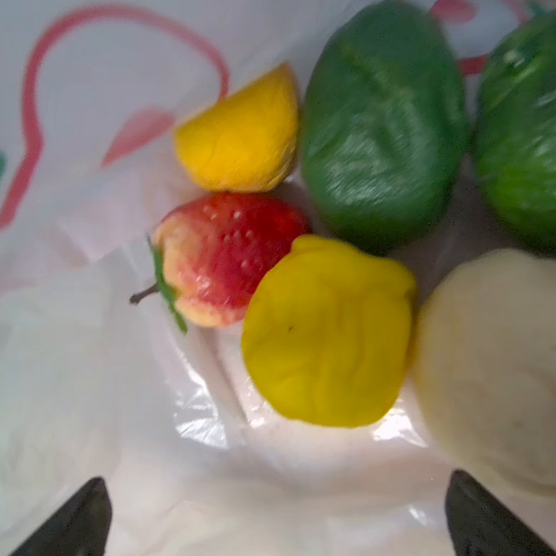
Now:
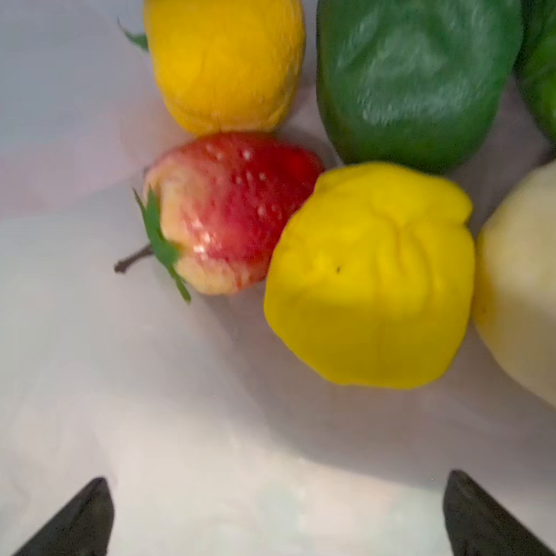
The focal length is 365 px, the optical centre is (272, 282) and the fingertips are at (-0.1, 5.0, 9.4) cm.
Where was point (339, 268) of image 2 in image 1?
[291, 328]
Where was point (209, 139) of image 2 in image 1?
[211, 199]
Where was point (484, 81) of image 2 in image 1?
[422, 184]
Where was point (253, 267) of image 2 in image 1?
[236, 309]
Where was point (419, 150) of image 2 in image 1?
[372, 228]
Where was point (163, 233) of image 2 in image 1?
[165, 278]
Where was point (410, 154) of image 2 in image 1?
[366, 230]
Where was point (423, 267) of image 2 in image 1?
[357, 336]
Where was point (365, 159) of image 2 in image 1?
[329, 230]
